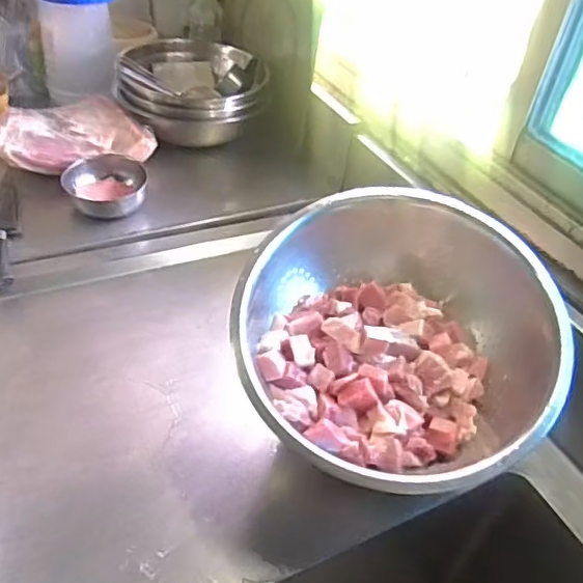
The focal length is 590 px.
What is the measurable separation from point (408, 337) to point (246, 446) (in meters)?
0.247

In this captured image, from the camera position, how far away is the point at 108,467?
724 mm

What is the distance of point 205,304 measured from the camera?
0.964 meters

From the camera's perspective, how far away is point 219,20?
1.451 metres

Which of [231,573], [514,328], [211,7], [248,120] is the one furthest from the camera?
[211,7]

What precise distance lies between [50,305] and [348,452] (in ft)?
1.843

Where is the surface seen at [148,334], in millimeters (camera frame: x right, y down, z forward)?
(-219, 66, 903)

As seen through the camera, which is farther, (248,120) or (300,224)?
(248,120)

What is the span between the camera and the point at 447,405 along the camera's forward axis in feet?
2.298

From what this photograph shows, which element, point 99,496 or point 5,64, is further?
point 5,64

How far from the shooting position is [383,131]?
3.627 feet

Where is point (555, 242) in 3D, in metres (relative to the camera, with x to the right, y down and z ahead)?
(0.364, -0.068, 0.809)

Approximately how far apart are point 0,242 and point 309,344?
0.586 metres

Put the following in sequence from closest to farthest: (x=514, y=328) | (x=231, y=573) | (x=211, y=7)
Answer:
1. (x=231, y=573)
2. (x=514, y=328)
3. (x=211, y=7)

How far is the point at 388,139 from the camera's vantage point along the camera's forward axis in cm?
109.1

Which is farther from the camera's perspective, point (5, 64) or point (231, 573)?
point (5, 64)

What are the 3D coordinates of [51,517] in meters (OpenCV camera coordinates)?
(-0.272, 0.256, 0.666)

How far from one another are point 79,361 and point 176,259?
28.2cm

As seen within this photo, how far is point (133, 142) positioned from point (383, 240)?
649 millimetres

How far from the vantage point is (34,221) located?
1.038 meters

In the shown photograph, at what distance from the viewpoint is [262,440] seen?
75.6cm

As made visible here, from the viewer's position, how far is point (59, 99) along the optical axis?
55.37 inches

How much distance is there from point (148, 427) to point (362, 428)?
0.941 feet
